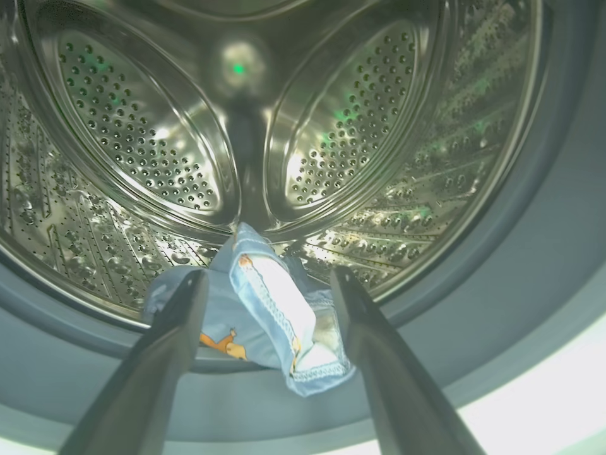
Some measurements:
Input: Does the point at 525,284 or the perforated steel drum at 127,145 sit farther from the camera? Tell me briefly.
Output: The perforated steel drum at 127,145.
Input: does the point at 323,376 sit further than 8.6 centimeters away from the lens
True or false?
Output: true
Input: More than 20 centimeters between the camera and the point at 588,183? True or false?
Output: false
